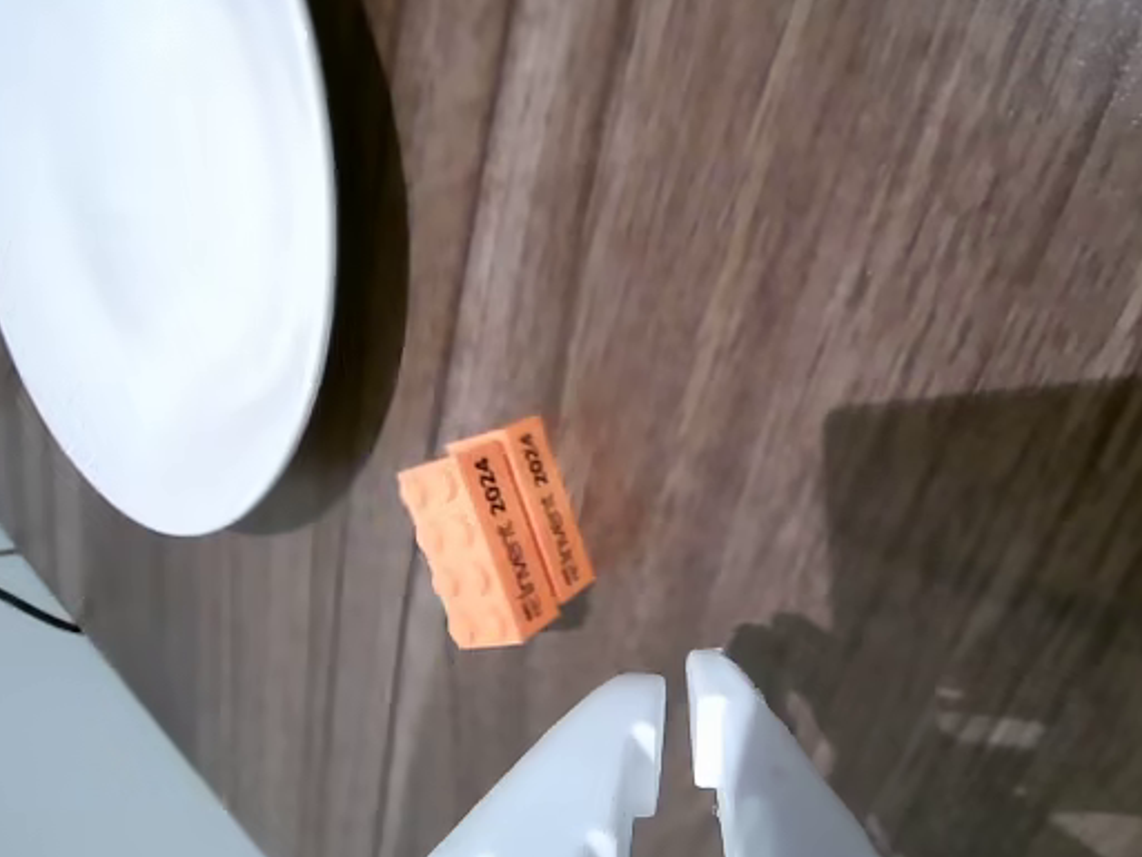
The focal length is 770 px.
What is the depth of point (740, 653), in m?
0.14
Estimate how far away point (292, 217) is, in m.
0.17
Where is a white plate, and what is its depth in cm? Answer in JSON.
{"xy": [136, 85], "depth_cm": 21.1}
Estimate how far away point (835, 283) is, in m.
0.11
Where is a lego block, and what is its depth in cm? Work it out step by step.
Location: (464, 504)
Edges: (448, 459), (511, 642)
Span in pixels = √((511 - 448)² + (642 - 459)²) = 194 px
Real span ≈ 3.4 cm
Depth = focal length · real span / span in pixels = 770 · 3.4 / 194 = 13.5 cm
